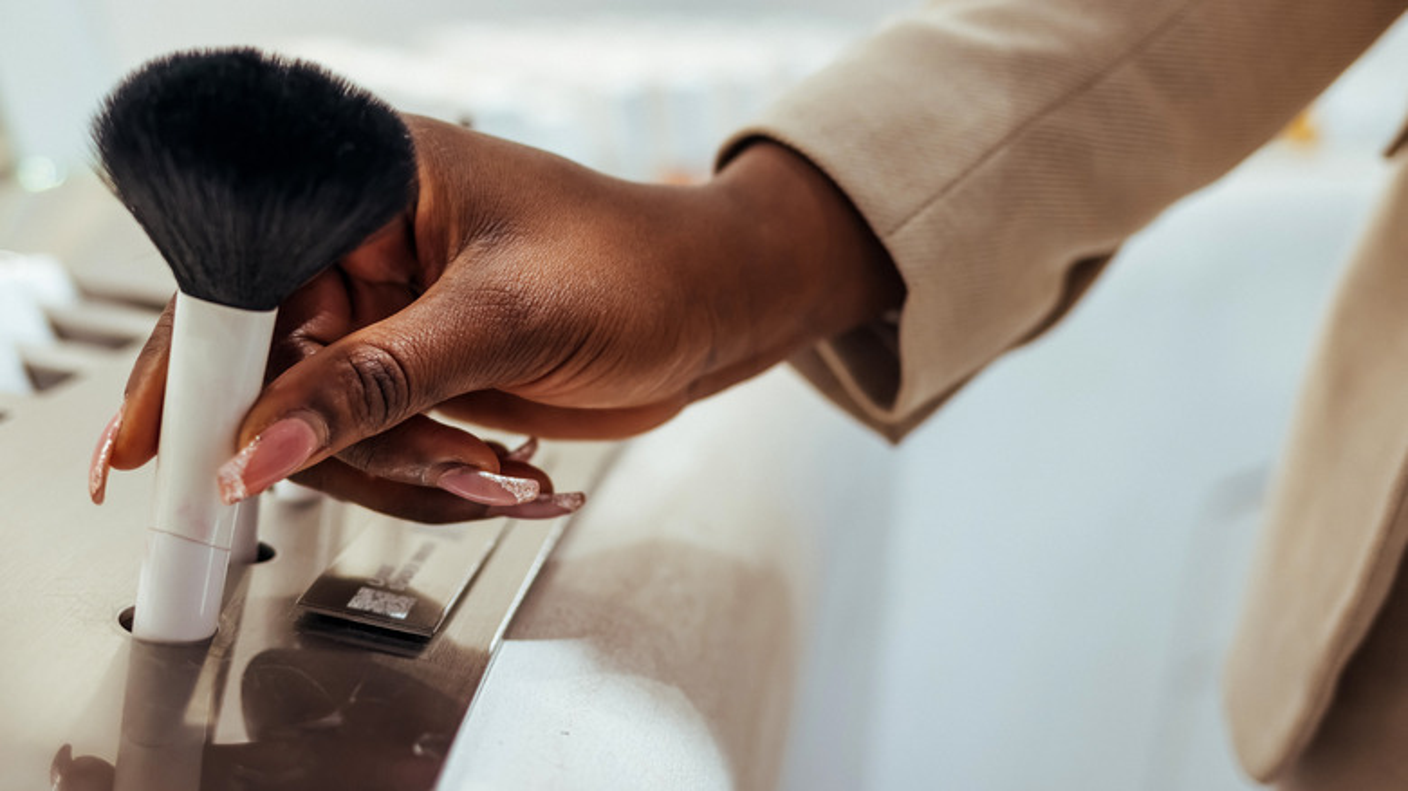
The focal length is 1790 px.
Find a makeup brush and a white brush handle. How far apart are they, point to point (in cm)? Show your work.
Makeup brush: at (235, 260), depth ≈ 35.1 cm
White brush handle: at (194, 466), depth ≈ 37.0 cm
Gap across the image ≈ 4.3 cm
Depth gap = 37.0 - 35.1 = 1.9 cm
Distance = √(gap across the image² + depth gap²) = √(4.3² + 1.9²) = 4.7 cm
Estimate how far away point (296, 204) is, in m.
0.35
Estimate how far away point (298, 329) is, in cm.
40.9
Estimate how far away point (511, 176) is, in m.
0.44
